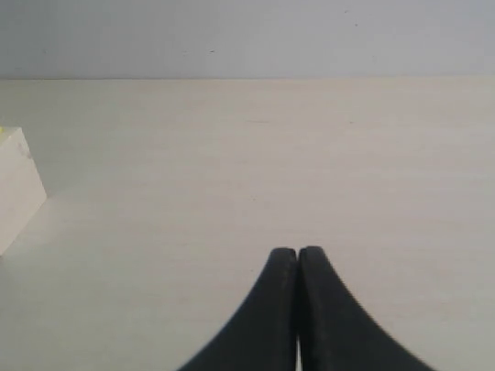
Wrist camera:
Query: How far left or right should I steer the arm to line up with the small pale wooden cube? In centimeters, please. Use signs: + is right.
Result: -24.0
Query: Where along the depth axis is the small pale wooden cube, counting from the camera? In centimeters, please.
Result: 41.1
